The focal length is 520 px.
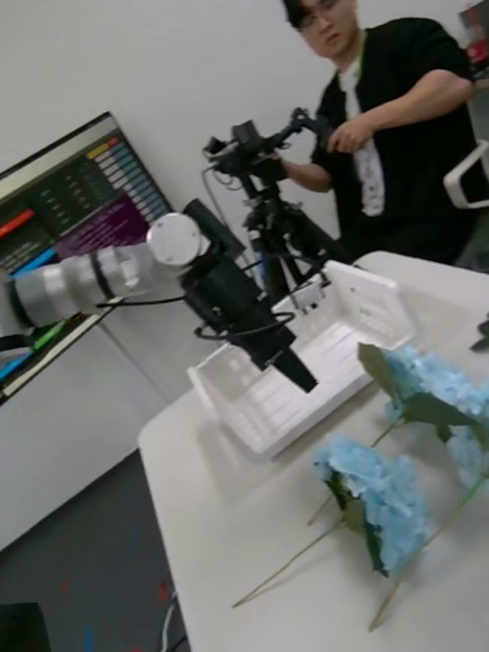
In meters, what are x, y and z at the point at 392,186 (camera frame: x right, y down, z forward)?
(0.478, -0.448, 1.669)

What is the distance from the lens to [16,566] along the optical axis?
8.205 feet

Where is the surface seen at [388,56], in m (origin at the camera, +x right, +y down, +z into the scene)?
(0.423, -0.784, 1.535)

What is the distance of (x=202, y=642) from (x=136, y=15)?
2.32 meters

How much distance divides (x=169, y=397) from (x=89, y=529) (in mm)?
736

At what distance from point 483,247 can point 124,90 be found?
5.249 feet

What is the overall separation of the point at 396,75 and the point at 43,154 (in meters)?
1.32

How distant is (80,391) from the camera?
2504mm

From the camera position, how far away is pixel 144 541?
6.897 ft

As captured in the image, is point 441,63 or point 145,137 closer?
point 441,63

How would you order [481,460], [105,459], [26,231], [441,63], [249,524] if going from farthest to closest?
1. [105,459]
2. [26,231]
3. [441,63]
4. [249,524]
5. [481,460]

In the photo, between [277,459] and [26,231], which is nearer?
[277,459]

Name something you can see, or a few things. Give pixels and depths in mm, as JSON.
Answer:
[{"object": "slotted basket", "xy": [349, 324], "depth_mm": 1029}]

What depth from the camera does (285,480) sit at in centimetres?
77.2

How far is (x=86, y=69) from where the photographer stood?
2200 millimetres

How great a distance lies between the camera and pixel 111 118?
7.325ft

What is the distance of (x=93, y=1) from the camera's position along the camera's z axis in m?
2.13

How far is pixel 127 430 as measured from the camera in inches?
104.51
